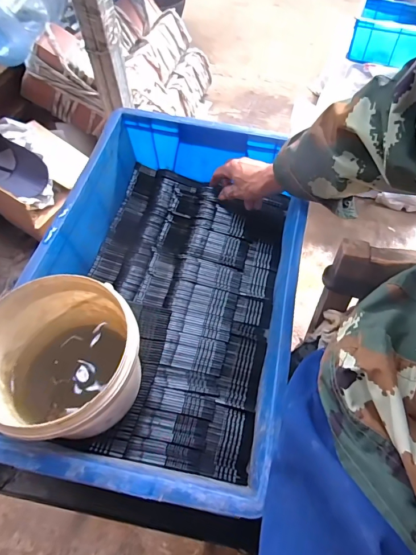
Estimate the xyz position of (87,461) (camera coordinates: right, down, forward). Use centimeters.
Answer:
(-11.5, 17.7, 38.6)

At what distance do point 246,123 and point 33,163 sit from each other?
3.743ft

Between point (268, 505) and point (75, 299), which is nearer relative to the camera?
point (268, 505)

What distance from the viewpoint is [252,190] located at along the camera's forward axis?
1.779 ft

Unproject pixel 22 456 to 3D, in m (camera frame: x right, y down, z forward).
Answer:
(-0.178, 0.170, 0.389)

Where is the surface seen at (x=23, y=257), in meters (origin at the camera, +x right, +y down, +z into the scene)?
(-0.697, -0.092, 1.443)

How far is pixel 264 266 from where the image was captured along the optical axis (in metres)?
0.614

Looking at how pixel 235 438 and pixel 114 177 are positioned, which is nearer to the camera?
pixel 235 438

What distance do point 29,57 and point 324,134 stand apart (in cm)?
134.6

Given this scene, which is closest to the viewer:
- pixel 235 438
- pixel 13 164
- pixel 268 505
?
pixel 268 505

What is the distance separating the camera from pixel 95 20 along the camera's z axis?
97.1 centimetres

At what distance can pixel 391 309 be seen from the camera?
1.045 feet

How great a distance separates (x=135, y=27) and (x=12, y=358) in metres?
1.646

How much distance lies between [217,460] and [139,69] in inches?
58.83

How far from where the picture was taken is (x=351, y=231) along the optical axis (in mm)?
1480

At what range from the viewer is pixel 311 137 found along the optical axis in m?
0.417

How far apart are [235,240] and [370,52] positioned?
3.752 feet

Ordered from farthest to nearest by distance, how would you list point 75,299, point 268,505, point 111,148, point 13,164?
point 13,164
point 111,148
point 75,299
point 268,505

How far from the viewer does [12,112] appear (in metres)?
1.424

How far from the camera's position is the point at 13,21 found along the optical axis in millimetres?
1203

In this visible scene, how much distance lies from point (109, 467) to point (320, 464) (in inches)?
8.41

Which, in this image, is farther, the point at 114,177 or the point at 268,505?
the point at 114,177

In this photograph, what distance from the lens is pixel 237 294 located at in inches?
23.07
